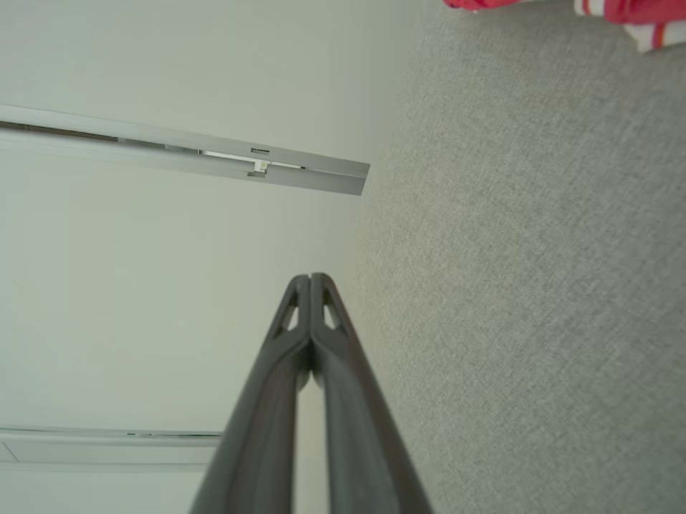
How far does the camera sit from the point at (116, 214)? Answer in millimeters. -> I'd estimate 686 mm.
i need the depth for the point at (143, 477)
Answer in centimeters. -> Approximately 121.2 cm.
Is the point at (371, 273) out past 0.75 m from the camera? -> no
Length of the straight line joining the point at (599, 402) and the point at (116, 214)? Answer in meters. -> Approximately 0.800 m.
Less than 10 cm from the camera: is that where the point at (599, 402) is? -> no
